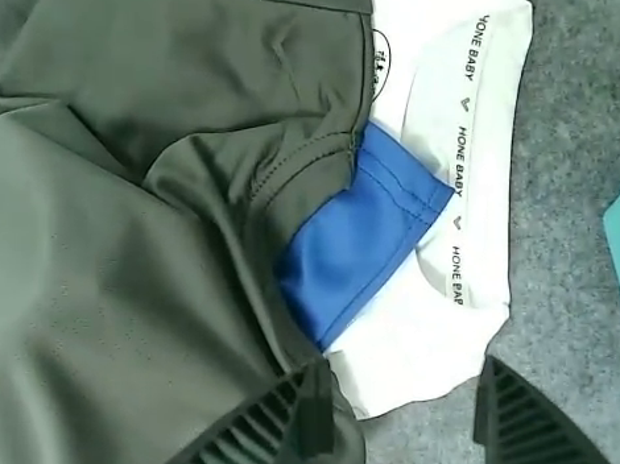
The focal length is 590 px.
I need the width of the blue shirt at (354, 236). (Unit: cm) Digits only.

4

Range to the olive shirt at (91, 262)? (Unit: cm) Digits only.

20

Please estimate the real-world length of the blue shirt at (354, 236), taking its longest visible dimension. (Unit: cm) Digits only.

8

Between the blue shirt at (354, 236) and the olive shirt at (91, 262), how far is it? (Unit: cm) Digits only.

10

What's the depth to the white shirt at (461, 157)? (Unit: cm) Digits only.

24

